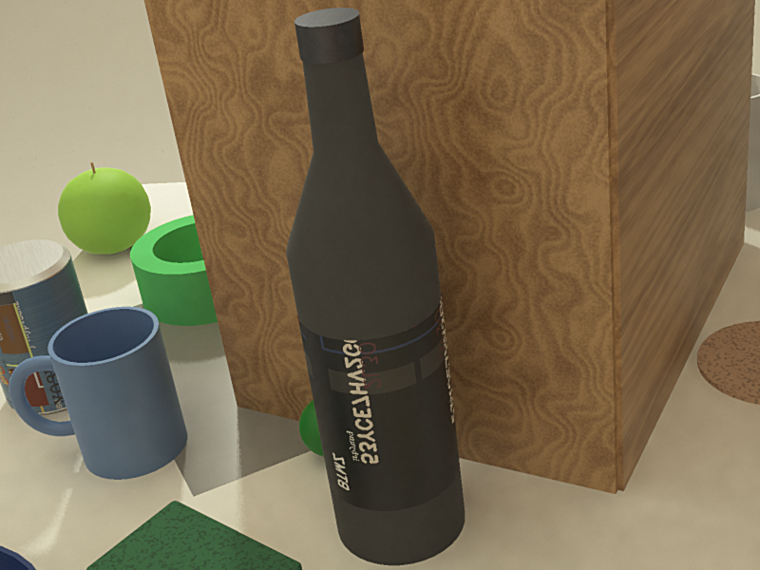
Query: The can at (35, 313): less than 30 centimeters from camera? Reply YES or NO.
Result: NO
Query: Which is farther away in this picture, the bottle at (370, 317) or pixel (253, 256)?
Result: pixel (253, 256)
Query: Please report the distance between the lens and the mug at (110, 393).
Result: around 66.7 centimeters
Query: Give me the depth of pixel (706, 73).
Result: around 67.2 centimeters
Query: how far is the mug at (110, 393) from pixel (706, 73) in real life
Result: around 42.4 centimeters
Query: Which of the two, pixel (124, 323) or pixel (561, 219), is further from the camera?
Result: pixel (124, 323)
Query: the depth at pixel (732, 332)?
Result: around 75.5 centimeters
